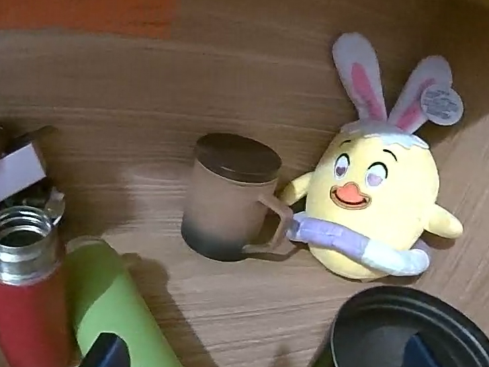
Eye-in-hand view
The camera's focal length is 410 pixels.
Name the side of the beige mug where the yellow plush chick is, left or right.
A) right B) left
A

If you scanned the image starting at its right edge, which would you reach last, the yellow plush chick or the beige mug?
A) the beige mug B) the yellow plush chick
A

